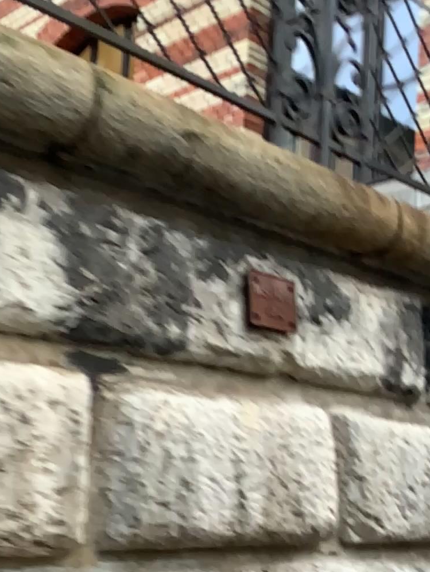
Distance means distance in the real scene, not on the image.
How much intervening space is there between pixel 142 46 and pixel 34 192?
2.02 ft

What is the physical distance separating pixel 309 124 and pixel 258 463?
1106mm

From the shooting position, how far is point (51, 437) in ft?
6.00

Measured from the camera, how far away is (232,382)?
236cm

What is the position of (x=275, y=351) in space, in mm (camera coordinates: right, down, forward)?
(159, 175, 2397)

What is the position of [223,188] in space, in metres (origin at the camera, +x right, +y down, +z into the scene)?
(0.02, -0.24, 2.27)

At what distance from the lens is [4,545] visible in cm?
175

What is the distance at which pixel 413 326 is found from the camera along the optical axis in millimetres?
2948

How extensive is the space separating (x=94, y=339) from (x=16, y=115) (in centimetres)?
50

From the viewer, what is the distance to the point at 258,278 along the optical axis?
7.91ft

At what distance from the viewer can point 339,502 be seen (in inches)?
95.9

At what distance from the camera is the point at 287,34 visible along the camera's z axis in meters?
2.78

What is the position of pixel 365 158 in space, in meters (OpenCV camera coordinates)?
(0.50, -0.42, 3.02)

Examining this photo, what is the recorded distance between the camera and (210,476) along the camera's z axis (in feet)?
6.96

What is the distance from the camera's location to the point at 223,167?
2.22m
